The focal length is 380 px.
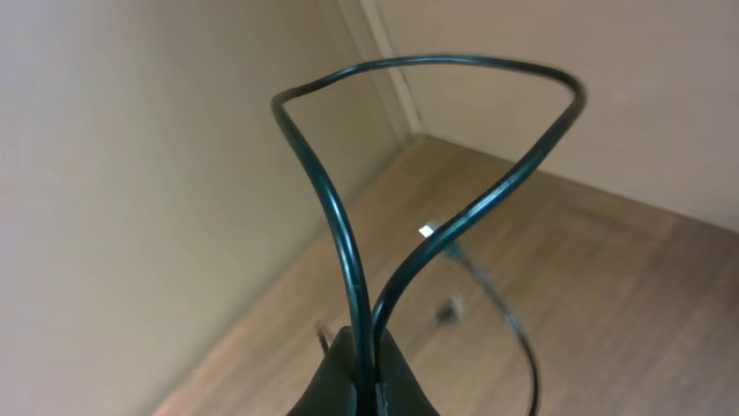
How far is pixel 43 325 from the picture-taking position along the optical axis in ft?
1.340

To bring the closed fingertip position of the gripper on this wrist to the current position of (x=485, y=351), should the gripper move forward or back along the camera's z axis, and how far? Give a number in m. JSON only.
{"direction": "forward", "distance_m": 0.296}

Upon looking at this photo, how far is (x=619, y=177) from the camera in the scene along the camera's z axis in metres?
0.418

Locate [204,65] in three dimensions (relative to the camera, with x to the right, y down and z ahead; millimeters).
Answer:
(-182, -160, 421)

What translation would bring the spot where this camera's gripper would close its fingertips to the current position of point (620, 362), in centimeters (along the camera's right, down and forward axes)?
(23.2, 10.7, 24.3)

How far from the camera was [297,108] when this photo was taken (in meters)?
0.514

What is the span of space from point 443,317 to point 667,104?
0.985ft

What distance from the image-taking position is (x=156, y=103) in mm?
403

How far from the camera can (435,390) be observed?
1.271 ft

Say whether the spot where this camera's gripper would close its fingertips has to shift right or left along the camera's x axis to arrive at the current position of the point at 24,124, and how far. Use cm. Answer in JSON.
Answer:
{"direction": "left", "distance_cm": 31.2}

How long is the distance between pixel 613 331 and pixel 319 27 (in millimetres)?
485

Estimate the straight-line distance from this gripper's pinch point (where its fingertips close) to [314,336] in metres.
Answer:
0.419

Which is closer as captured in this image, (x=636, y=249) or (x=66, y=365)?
(x=636, y=249)

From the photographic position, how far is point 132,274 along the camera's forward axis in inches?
17.79

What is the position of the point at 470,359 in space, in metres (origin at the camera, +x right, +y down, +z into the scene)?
(0.110, 0.161, 0.392)

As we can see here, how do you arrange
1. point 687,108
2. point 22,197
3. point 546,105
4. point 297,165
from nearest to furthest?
point 687,108
point 22,197
point 546,105
point 297,165

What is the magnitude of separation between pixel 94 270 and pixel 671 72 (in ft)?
1.989

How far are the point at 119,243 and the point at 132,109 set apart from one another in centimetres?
15.5

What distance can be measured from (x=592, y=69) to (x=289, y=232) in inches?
17.44

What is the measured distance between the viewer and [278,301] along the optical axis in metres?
0.548

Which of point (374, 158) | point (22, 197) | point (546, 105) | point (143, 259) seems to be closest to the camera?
point (22, 197)

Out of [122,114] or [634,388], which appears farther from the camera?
[122,114]

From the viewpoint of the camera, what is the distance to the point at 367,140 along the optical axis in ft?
2.032

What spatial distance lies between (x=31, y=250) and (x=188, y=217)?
0.153 meters

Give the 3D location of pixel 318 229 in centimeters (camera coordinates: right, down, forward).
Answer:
(-7.9, 3.7, 61.9)

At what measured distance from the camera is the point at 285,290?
55.5 cm

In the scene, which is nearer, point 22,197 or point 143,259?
point 22,197
